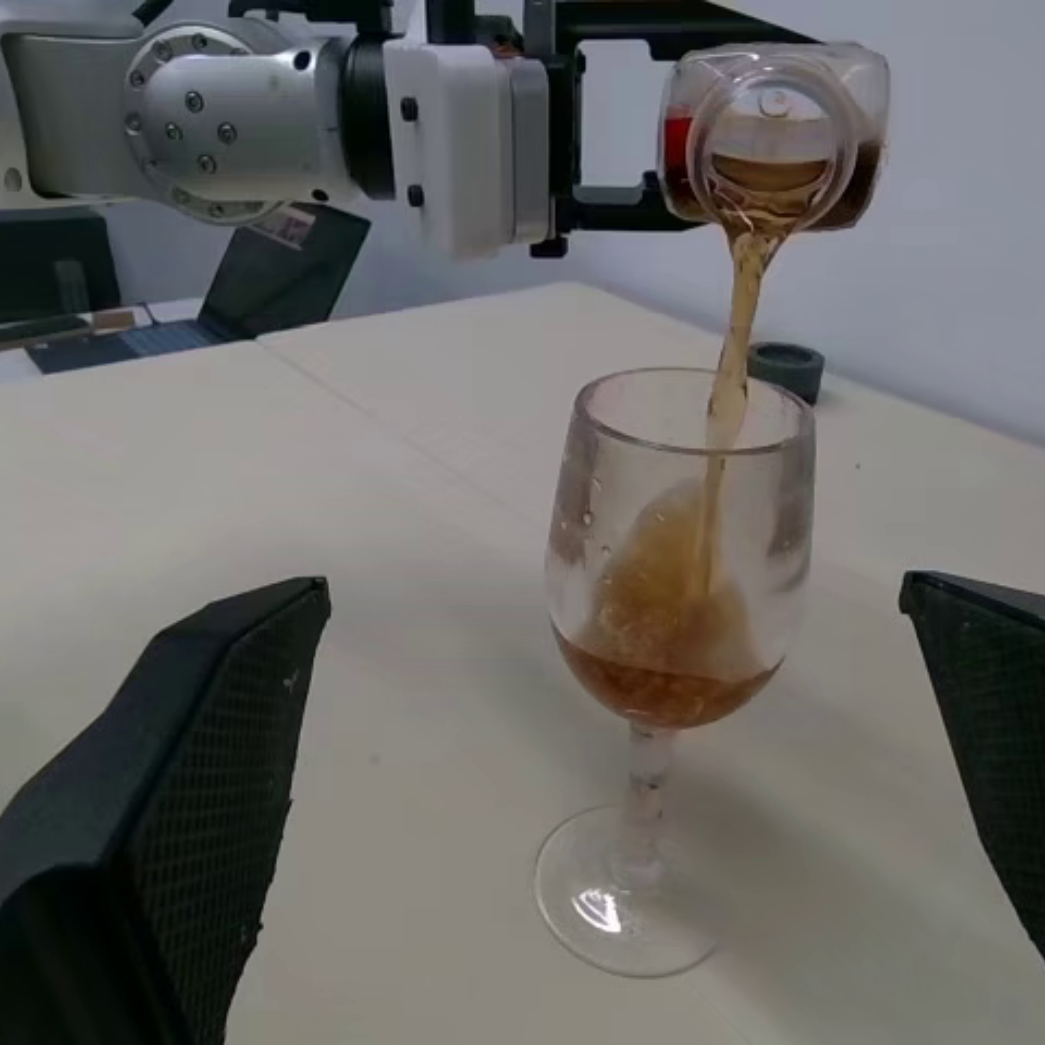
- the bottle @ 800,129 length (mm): 53
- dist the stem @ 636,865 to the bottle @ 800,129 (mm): 237
